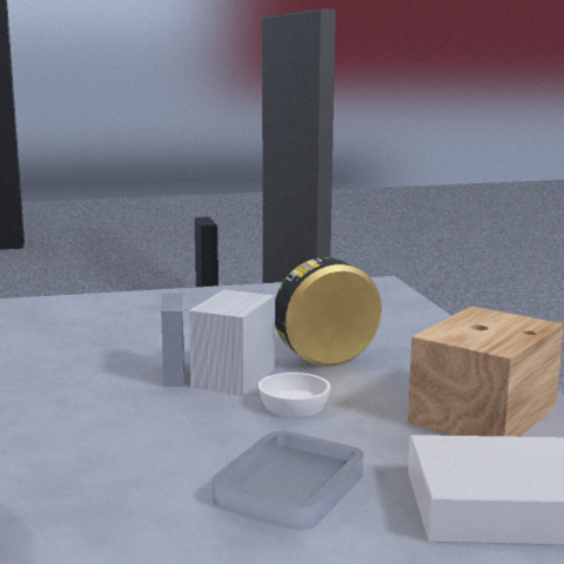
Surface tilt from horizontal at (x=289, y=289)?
About 57 deg
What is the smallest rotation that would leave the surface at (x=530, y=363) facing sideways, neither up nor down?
About 0 deg
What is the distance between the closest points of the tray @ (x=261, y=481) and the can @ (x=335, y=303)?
About 0.139 meters
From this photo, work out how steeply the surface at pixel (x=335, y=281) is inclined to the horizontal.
About 90 deg
